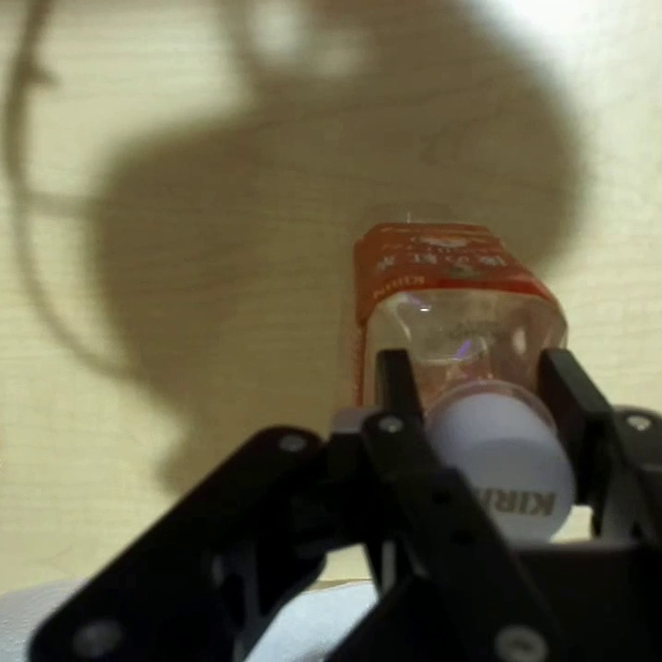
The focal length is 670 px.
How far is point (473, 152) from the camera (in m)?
0.326
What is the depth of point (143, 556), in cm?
9.2
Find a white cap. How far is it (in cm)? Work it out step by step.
Location: (490, 426)
Opposite edges: (456, 389), (565, 521)
Size in pixels = √((565 - 456)² + (521 - 389)²) = 171 px
Physical size ≈ 3.6 cm
Distance from the camera = focal length · physical size / size in pixels = 670 · 3.6 / 171 = 14.1 cm
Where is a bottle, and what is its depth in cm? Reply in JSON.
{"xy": [453, 304], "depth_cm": 18.1}
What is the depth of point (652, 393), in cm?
36.9
